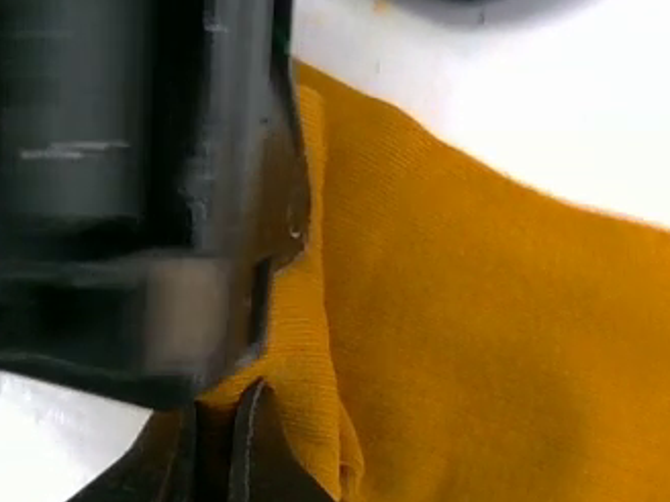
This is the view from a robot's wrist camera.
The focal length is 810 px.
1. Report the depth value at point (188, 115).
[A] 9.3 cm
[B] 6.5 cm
B
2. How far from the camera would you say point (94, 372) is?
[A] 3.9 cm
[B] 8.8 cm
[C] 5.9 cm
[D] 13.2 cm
C
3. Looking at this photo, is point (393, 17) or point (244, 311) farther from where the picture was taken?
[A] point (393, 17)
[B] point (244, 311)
A
